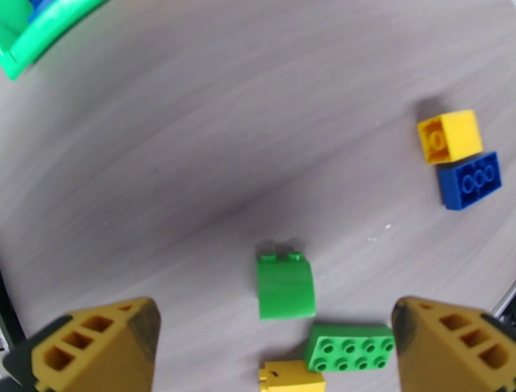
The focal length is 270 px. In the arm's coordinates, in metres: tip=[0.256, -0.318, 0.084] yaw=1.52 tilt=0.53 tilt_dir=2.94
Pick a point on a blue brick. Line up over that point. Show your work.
Blue brick: at (471, 180)
Where the gripper would land: (264, 278)
Error right in the picture ≈ 0.154 m
Error up in the picture ≈ 0.057 m
Picture right, in the arm's axes = (cos(yaw), sin(yaw)) = (cos(1.52), sin(1.52)) = (0.051, 0.999)
Picture up, in the arm's axes = (-sin(yaw), cos(yaw)) = (-0.999, 0.051)
Move = error right * picture right + error up * picture up = 0.154 * (0.051, 0.999) + 0.057 * (-0.999, 0.051) = (-0.049, 0.157) m
Target = tip + move = (0.256, -0.318) + (-0.049, 0.157) = (0.207, -0.161) m
Length of the move = sqrt((-0.049)^2 + 0.157^2) = 0.164 m
Lined up before moving (within 0.02 m)? 0.164 >= 0.02, so no
